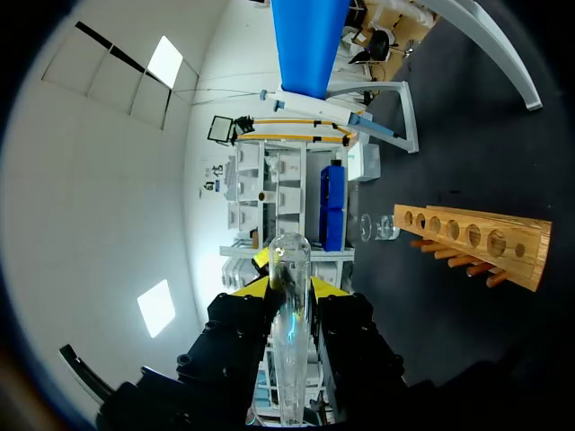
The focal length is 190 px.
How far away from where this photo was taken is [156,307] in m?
1.631

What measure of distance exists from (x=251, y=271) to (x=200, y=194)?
4.249ft

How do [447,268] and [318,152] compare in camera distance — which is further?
[318,152]

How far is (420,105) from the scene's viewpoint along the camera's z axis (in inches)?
10.39

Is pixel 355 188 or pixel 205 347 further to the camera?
pixel 355 188

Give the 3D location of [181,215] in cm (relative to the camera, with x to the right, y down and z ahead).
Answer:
(-158.7, 9.0, 243.4)

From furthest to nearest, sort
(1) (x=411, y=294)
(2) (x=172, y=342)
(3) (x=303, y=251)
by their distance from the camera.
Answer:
(2) (x=172, y=342), (1) (x=411, y=294), (3) (x=303, y=251)

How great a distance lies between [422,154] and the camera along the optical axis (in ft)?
0.951

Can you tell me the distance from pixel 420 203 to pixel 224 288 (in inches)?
111.35

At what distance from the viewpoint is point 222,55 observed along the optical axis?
2231 mm

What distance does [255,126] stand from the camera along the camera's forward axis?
2.244 meters

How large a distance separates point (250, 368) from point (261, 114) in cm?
263.7

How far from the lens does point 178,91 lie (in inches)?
74.68

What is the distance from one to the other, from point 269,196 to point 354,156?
4.105 feet

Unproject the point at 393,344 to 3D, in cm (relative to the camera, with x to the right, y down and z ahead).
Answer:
(24.4, 32.0, 31.6)

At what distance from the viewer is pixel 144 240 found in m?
1.623

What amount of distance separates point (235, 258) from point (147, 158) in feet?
5.233

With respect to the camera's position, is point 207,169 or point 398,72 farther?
point 207,169

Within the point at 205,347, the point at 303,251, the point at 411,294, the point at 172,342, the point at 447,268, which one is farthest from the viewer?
the point at 172,342

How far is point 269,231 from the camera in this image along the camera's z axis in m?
2.251

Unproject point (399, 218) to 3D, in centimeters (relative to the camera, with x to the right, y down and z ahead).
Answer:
(16.4, 1.3, 25.4)

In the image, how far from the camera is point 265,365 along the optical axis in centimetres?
209.7

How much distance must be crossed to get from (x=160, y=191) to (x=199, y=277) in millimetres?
1436
